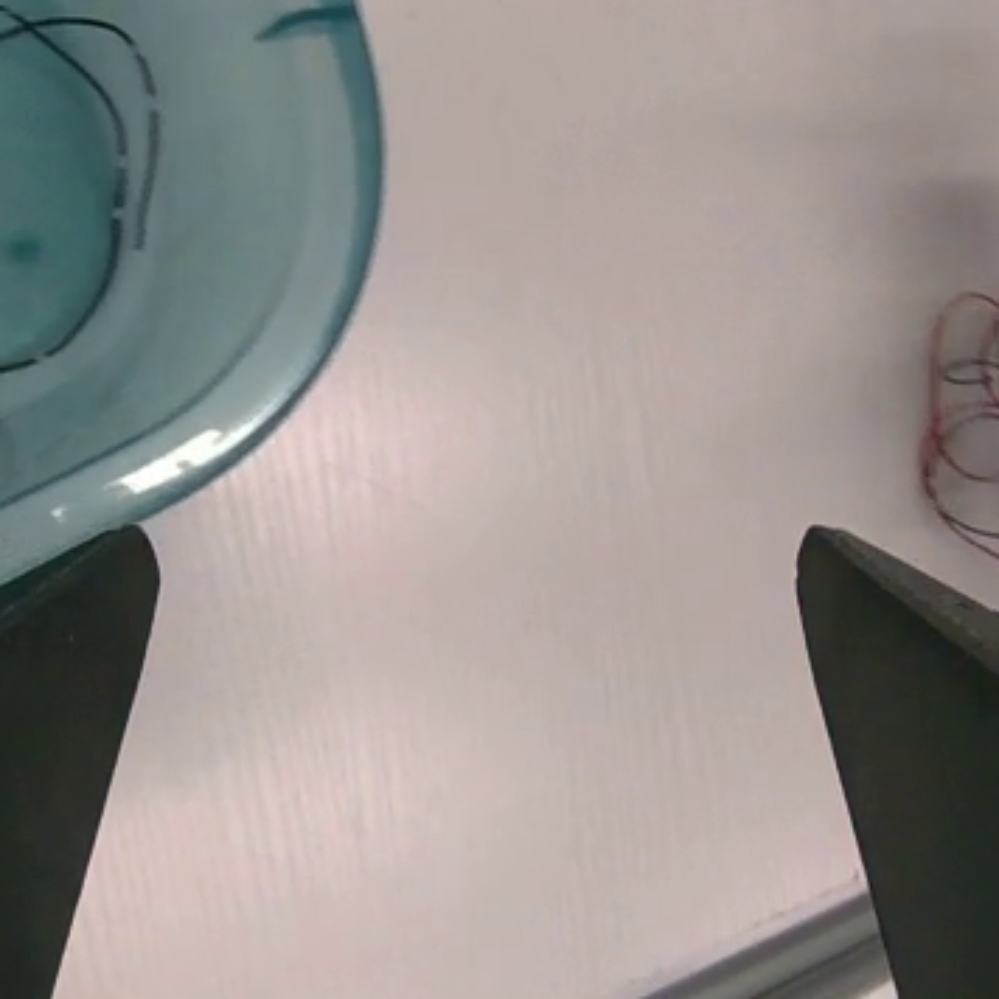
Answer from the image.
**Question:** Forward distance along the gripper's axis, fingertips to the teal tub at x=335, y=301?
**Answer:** 0.079 meters

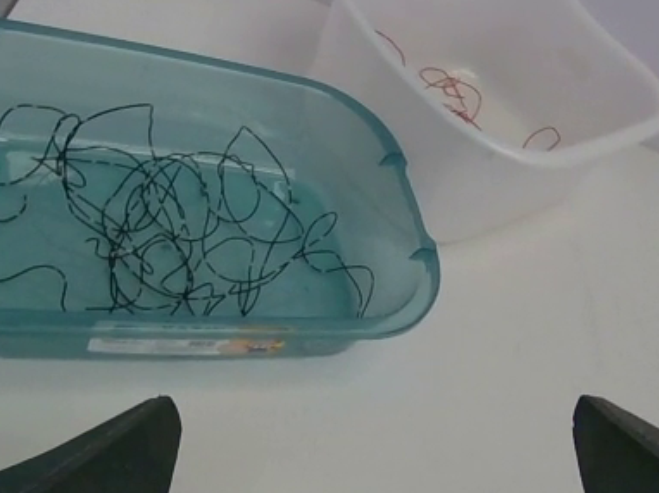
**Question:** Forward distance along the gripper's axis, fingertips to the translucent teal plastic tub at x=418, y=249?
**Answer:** 0.296 meters

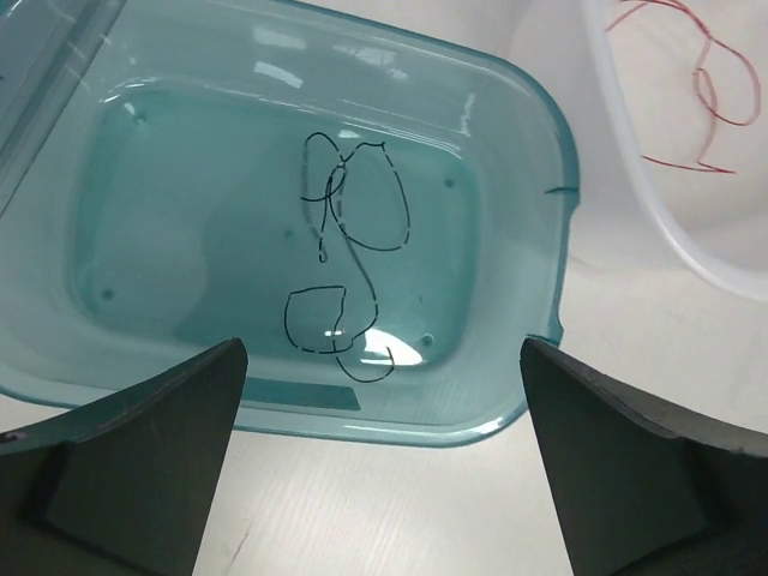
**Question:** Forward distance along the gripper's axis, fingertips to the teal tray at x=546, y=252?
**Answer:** 0.143 meters

